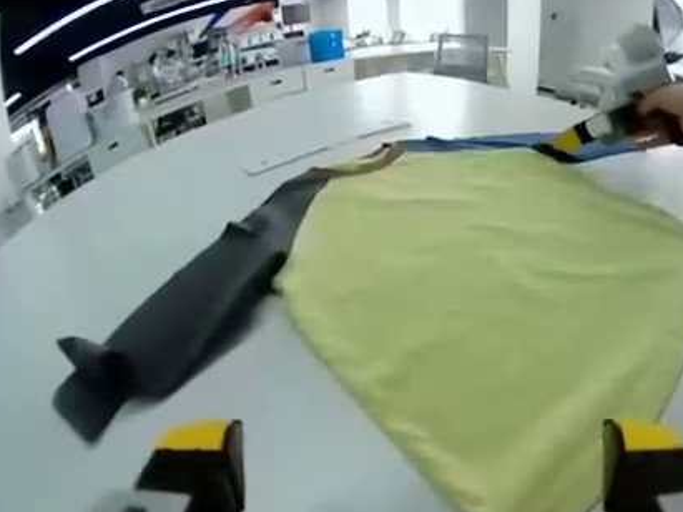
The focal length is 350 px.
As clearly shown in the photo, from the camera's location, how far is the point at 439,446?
5.97 inches

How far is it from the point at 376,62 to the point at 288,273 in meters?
2.90

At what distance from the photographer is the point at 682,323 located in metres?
0.16

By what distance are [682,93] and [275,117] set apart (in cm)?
82.0

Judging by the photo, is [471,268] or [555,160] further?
[555,160]

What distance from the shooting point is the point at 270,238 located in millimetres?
336

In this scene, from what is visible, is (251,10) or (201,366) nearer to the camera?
(201,366)

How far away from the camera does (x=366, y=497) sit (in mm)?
139

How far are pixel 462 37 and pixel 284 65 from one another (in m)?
1.50

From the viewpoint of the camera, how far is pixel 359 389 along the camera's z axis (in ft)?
0.64

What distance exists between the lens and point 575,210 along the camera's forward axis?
0.29m

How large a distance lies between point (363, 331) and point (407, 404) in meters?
0.07

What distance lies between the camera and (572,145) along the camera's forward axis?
344 millimetres

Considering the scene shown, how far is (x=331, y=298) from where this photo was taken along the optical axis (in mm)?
267

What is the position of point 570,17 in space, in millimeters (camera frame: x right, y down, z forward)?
(2710, -3263, 3052)

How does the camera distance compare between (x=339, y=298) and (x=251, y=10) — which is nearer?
(x=339, y=298)

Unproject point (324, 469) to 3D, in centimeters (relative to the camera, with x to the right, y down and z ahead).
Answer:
(-1.4, 10.8, 15.7)
